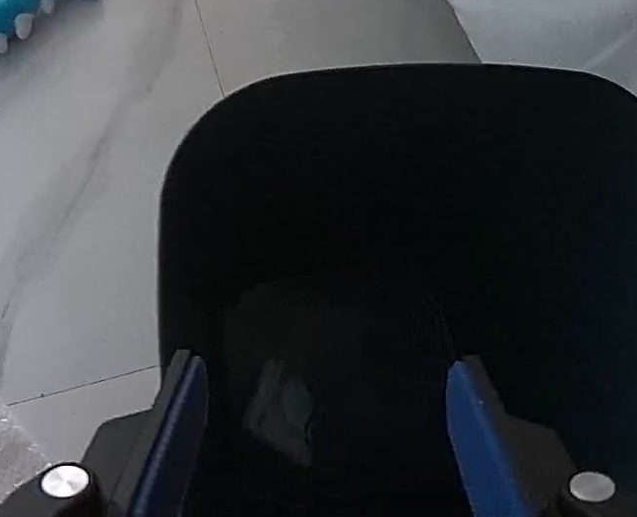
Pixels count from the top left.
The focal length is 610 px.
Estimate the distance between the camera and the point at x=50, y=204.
The point at x=50, y=204 sits about 46.9 centimetres away.
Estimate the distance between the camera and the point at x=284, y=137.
The point at x=284, y=137 sits about 21.4 centimetres away.
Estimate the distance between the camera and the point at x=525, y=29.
The point at x=525, y=29 sits about 29.3 centimetres away.
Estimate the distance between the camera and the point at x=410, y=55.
The point at x=410, y=55 sits about 55.1 centimetres away.
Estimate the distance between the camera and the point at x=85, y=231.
The point at x=85, y=231 sits about 46.9 centimetres away.
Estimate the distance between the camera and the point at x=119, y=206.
The point at x=119, y=206 sits about 47.8 centimetres away.
